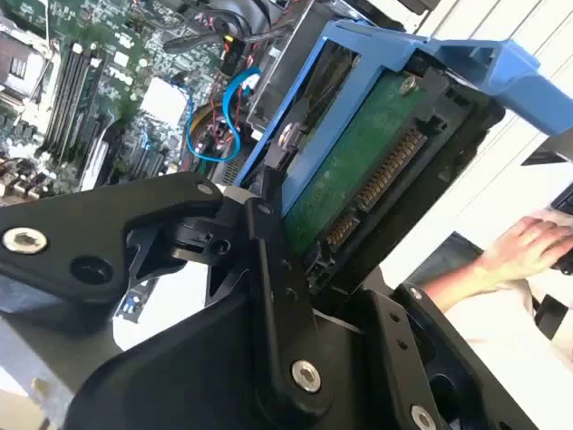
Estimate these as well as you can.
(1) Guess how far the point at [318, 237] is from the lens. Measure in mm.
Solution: The camera is 112 millimetres from the point at [318, 237].
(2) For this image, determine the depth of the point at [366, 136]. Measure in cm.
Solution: Depth: 10.8 centimetres.
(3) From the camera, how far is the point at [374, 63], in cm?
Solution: Its depth is about 11.5 centimetres.
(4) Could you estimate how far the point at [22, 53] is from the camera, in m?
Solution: 0.391 metres from the camera.
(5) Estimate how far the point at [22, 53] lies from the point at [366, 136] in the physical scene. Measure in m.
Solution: About 0.452 metres, straight-line.
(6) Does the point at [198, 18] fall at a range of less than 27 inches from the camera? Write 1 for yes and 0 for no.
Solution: 1
